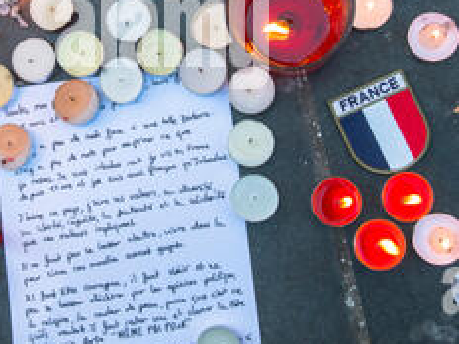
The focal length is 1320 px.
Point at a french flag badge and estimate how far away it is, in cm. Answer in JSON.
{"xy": [382, 123], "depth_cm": 104.6}
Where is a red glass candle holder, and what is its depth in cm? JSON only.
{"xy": [289, 8], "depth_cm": 105.8}
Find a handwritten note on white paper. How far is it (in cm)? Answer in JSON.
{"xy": [131, 265], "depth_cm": 106.9}
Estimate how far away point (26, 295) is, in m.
1.078
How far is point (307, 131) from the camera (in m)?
1.061
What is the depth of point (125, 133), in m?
1.084
